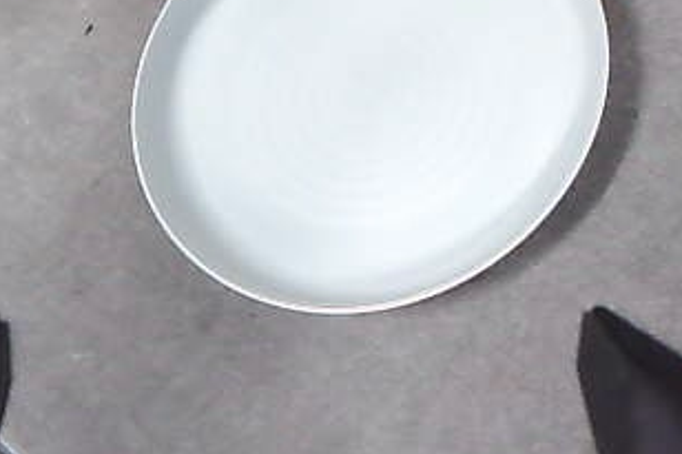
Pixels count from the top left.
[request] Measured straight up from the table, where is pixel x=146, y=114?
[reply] Around 0.016 metres.
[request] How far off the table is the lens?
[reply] Around 0.342 metres.
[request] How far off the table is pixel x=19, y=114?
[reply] Around 0.000 metres.
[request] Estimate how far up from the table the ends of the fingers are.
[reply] Around 0.225 metres.
